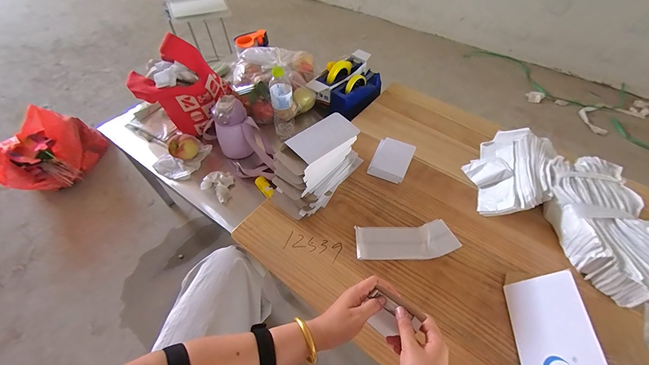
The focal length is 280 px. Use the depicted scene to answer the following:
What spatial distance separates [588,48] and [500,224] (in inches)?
78.89

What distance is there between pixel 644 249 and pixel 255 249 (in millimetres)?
780

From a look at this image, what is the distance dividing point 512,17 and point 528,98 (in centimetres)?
62.4

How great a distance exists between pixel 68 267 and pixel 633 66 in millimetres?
3282

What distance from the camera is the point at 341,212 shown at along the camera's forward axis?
67.5cm

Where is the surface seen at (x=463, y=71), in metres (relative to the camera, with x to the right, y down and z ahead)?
(0.963, -0.773, 1.910)

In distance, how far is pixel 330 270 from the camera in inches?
23.43

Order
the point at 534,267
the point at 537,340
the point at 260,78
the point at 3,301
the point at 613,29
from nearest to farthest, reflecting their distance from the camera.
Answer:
the point at 537,340, the point at 534,267, the point at 260,78, the point at 3,301, the point at 613,29

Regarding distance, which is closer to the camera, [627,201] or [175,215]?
[627,201]

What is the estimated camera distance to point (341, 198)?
698mm

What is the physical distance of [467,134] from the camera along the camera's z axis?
834 millimetres

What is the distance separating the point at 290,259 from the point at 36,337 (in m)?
1.097

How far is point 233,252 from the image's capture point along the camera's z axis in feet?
2.043

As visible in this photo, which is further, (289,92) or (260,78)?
(260,78)

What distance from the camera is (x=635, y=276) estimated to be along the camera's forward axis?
498mm

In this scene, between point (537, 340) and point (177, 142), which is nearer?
point (537, 340)

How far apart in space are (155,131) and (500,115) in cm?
182.1

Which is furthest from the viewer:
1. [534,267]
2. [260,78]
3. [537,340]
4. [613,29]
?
[613,29]

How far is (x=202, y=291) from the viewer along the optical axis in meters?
0.538

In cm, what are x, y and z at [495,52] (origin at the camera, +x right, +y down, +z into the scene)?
(128.5, -97.8, 207.0)

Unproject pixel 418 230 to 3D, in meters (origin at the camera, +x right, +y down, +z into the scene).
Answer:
(0.219, 0.111, 0.641)

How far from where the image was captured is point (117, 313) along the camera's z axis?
105.0 centimetres

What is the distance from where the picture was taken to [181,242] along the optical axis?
1218mm
